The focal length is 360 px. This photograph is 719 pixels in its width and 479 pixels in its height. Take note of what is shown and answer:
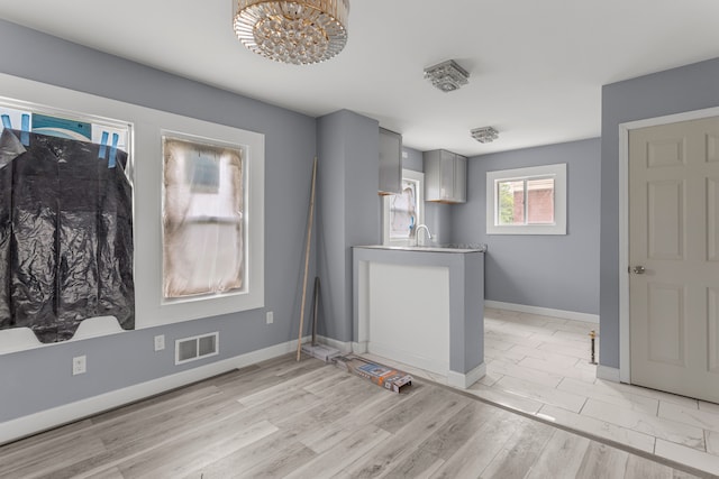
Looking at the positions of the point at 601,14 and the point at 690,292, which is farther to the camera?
the point at 690,292

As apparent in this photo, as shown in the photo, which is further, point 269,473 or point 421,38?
point 421,38

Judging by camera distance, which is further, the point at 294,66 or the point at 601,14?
the point at 294,66

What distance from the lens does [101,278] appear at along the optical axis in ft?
8.27

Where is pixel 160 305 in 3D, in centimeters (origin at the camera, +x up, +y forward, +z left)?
(-52, 281, 155)

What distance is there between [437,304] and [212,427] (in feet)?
6.47

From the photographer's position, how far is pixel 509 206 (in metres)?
5.85

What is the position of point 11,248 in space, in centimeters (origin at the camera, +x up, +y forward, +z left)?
(-5, 217, 209)

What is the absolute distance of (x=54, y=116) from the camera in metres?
2.38

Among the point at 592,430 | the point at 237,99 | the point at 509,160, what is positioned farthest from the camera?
the point at 509,160

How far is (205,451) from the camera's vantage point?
6.94 feet

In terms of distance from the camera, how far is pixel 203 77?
2.98m

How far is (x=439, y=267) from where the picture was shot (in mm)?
3164

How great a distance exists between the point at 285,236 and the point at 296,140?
1019 millimetres

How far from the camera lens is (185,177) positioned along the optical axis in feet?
9.84

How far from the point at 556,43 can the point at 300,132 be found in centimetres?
244

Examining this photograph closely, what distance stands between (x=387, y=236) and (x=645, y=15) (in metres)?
3.52

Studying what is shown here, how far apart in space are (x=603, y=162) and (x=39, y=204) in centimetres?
421

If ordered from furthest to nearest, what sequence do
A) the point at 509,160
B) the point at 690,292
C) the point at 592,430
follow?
the point at 509,160
the point at 690,292
the point at 592,430

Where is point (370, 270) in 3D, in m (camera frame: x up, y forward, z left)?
(-0.33, 3.82, -0.11)

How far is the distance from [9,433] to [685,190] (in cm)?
489

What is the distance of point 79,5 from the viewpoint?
6.70 ft

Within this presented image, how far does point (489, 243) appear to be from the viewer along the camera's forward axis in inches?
237
